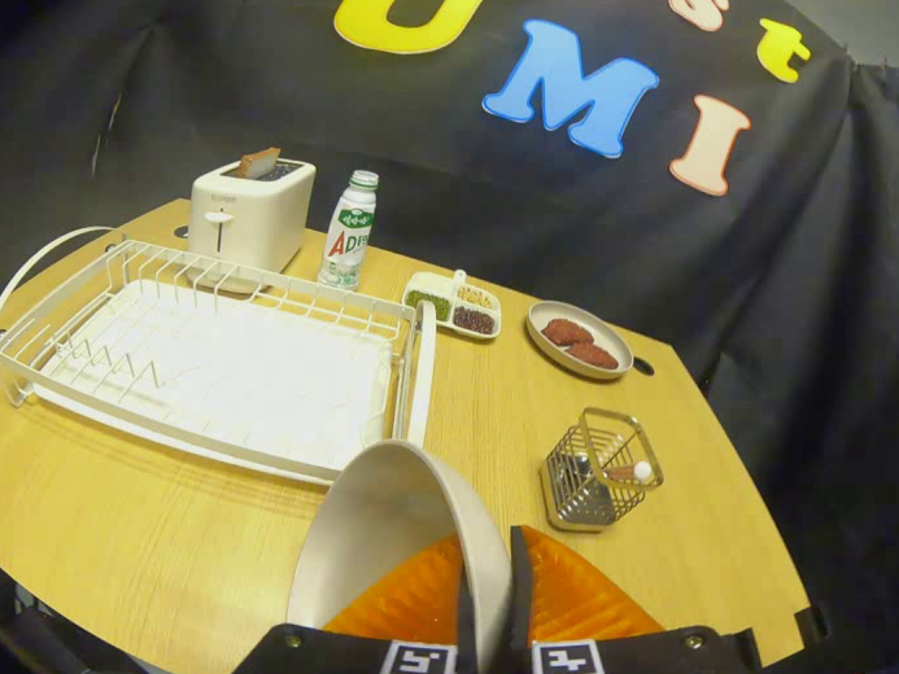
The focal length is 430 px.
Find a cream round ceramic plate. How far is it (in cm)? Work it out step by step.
Location: (546, 311)
Endpoints: (526, 315), (630, 366)
Apparent size = sqrt((630 - 526)^2 + (366 - 315)^2) = 116 px
Actual size ≈ 19.2 cm
Depth = focal length * actual size / apparent size = 430 * 19.2 / 116 = 71.2 cm
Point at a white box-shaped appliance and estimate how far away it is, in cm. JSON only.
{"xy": [247, 227], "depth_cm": 39.7}
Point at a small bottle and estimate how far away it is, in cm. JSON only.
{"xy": [356, 208], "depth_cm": 46.5}
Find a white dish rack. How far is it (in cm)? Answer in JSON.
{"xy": [269, 379], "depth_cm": 37.3}
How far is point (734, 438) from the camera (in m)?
1.011
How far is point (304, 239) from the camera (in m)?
0.638
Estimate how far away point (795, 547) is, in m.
0.763
